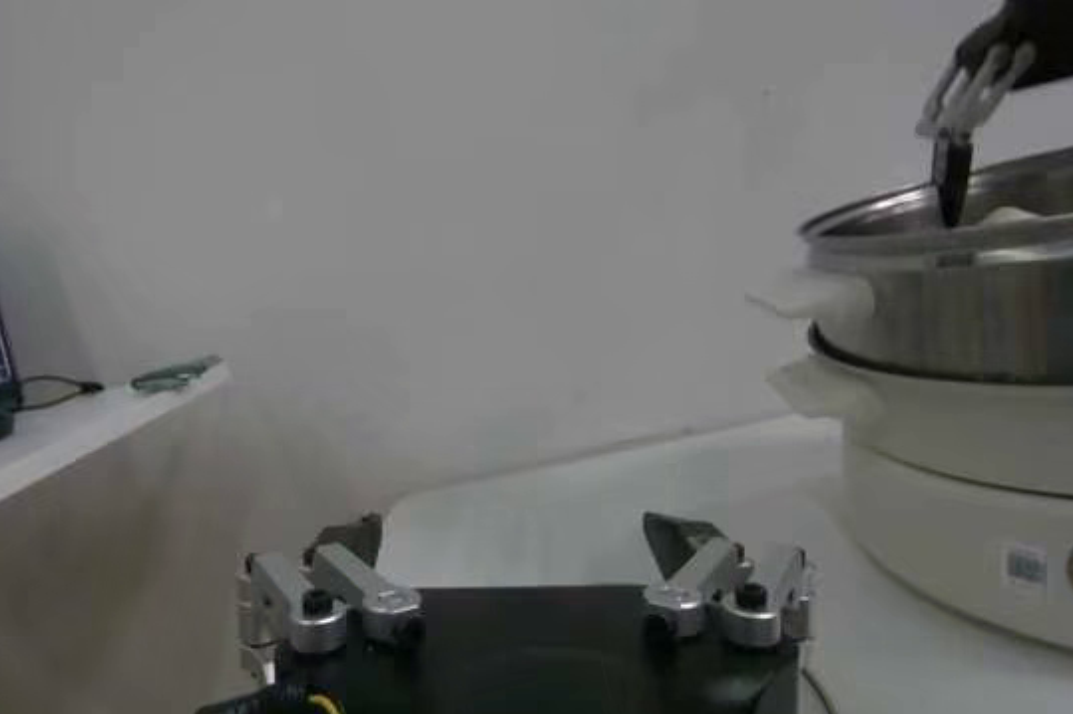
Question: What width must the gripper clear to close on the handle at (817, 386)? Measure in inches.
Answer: about 1.3 inches

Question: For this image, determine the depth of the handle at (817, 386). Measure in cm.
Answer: about 38.8 centimetres

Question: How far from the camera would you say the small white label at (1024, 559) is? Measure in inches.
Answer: about 12.3 inches

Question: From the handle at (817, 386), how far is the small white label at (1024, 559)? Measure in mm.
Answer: about 127 millimetres

